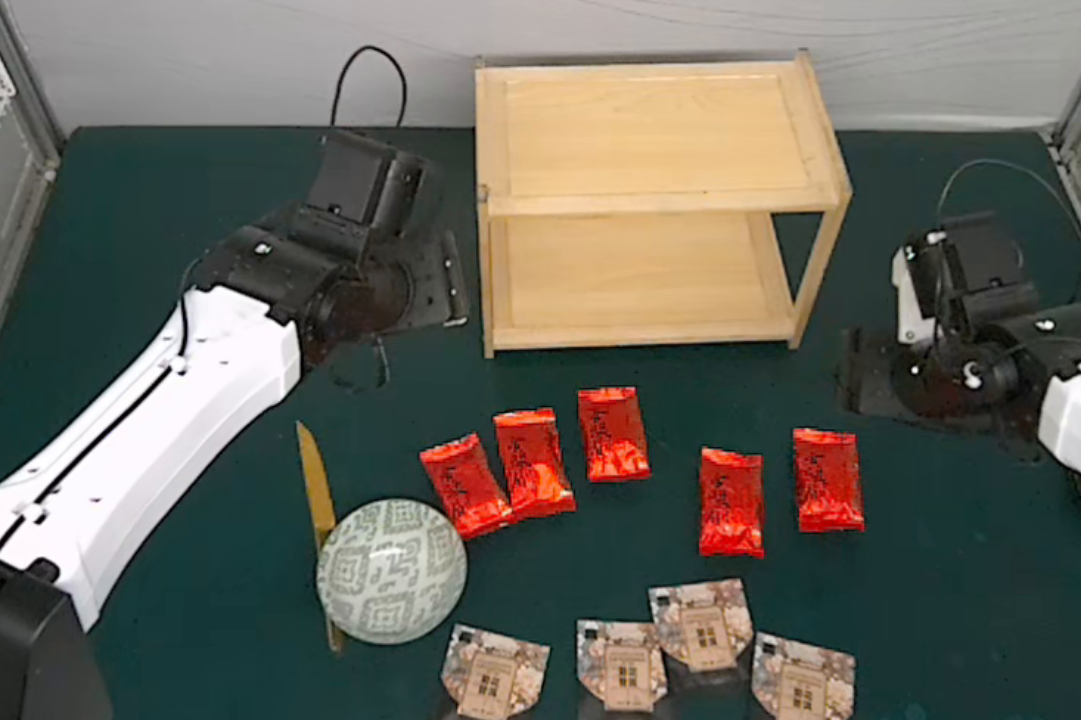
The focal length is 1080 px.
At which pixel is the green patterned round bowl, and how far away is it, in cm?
(393, 570), 90.2 cm
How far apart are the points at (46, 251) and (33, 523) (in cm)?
75.8
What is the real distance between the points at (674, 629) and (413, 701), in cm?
21.5
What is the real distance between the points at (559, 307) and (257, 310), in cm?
53.3
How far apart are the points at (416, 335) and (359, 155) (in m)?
0.167
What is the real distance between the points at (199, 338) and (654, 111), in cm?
53.3
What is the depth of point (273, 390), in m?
0.571
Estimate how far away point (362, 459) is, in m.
0.965
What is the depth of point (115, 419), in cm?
49.9
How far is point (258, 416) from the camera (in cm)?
57.2
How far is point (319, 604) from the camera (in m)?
0.836
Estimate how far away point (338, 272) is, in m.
0.596
